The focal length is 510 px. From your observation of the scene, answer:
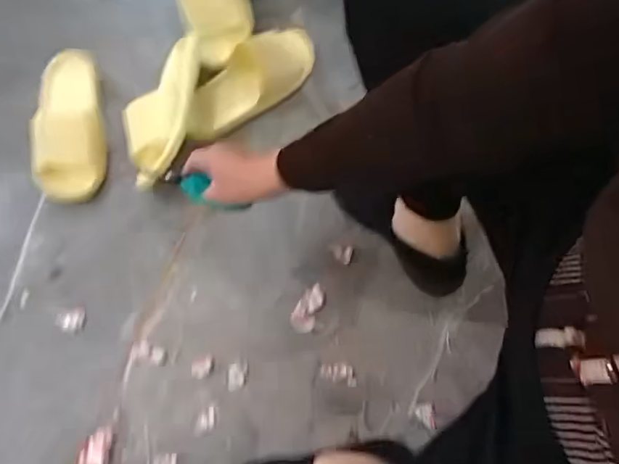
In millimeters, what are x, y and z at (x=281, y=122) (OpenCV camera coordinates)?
(-46, -177, 827)

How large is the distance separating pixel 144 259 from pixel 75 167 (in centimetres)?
17.7

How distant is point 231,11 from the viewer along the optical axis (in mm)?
802

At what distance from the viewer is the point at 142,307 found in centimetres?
72.7

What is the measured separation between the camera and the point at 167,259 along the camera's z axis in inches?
29.30

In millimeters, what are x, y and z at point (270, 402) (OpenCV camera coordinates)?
(-53, 232, 694)

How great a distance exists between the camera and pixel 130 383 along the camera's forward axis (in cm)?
69.2

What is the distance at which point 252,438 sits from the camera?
0.68 meters

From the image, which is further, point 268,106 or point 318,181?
point 268,106

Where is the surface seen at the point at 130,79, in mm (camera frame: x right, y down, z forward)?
(-285, -244, 813)

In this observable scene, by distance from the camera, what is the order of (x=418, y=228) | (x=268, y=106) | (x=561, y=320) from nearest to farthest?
(x=561, y=320) → (x=418, y=228) → (x=268, y=106)

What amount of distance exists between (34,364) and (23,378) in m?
0.02

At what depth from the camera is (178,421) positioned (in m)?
0.68

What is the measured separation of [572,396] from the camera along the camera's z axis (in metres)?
0.34

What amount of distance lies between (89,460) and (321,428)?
1.006 ft

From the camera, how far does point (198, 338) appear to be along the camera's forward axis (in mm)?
714

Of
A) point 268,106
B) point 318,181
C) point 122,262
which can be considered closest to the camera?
point 318,181

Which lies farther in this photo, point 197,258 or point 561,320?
point 197,258

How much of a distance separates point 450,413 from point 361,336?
0.493ft

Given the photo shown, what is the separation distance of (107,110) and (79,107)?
0.127ft

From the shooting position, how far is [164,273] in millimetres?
738

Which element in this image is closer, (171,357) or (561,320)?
(561,320)

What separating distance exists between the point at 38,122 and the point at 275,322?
1.510ft
